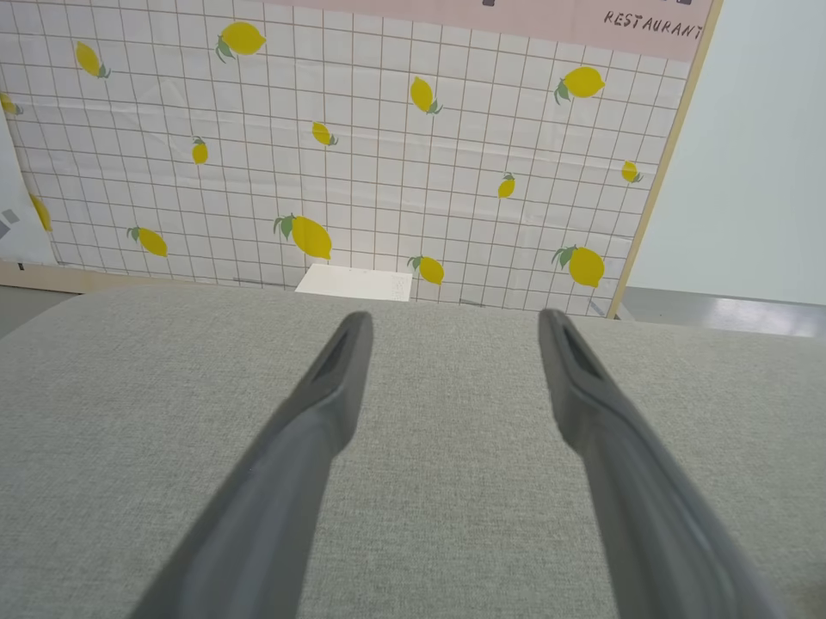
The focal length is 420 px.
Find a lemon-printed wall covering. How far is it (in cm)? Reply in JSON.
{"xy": [292, 136], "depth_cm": 76.2}
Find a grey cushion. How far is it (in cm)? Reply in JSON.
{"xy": [66, 450], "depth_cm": 22.4}
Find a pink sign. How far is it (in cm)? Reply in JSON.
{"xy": [640, 27], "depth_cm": 67.3}
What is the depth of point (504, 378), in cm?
30.4
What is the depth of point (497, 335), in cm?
35.4
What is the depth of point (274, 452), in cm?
7.0
